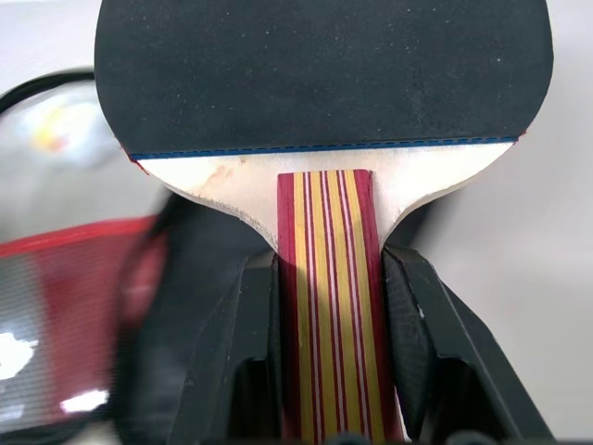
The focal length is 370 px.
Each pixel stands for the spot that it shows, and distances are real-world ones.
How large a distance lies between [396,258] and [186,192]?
0.06 meters

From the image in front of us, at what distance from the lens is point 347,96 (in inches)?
4.23

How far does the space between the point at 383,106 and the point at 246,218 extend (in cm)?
5.1

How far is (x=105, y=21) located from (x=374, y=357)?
0.411 ft

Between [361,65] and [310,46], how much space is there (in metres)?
0.02

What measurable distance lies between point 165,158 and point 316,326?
6.5cm

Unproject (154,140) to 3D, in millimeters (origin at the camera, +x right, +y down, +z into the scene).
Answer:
(-40, -24, 107)

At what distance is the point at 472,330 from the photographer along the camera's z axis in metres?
0.06

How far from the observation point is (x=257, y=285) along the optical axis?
74 millimetres

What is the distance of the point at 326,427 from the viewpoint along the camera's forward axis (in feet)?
0.24

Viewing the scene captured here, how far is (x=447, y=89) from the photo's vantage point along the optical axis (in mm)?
106

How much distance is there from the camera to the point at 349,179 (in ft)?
0.32

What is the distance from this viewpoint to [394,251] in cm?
8.6

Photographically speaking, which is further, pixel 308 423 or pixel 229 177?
pixel 229 177

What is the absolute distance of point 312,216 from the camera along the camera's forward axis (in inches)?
3.59

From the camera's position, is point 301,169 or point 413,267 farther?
point 301,169

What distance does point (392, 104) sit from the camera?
106mm

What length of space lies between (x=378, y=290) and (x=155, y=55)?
3.76 inches

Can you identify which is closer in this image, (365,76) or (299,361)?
(299,361)

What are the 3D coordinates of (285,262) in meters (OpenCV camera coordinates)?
(-0.001, 0.010, 0.086)

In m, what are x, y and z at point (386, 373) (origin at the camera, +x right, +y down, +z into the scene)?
(0.020, 0.032, 0.077)
